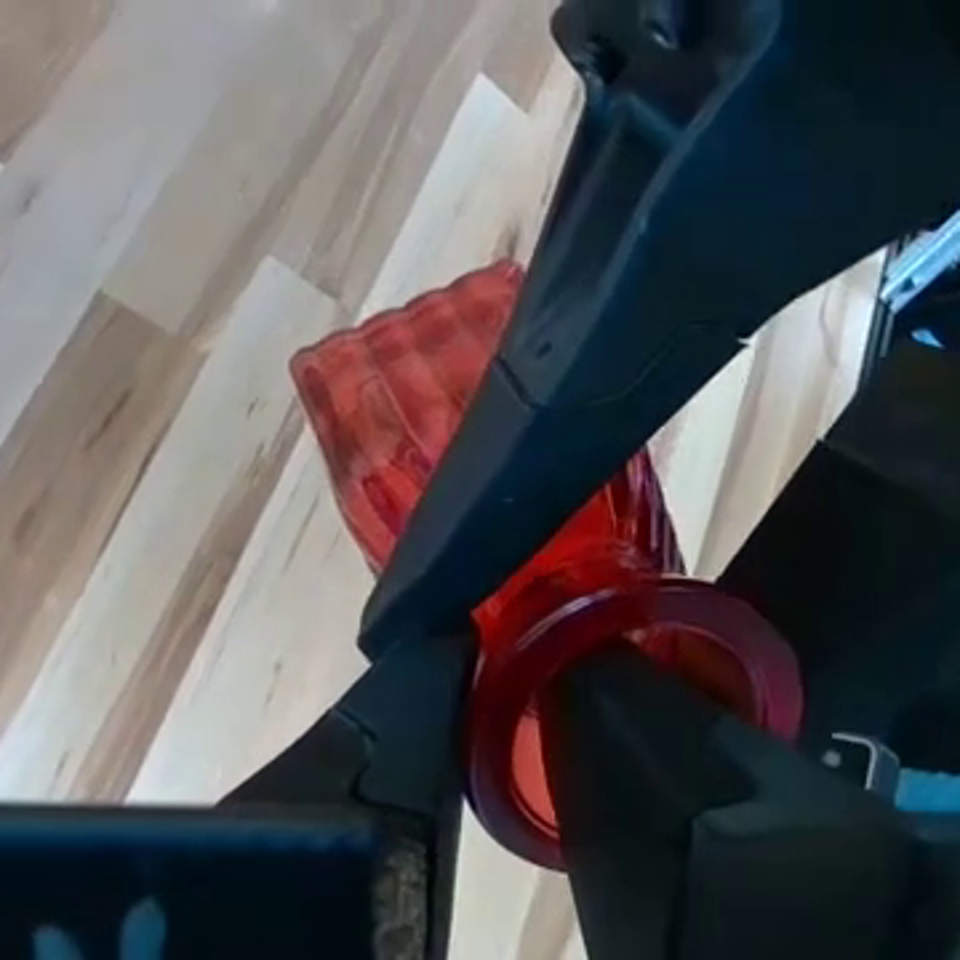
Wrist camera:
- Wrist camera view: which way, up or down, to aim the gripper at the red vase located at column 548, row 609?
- up
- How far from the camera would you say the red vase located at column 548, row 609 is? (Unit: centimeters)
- ~9 cm
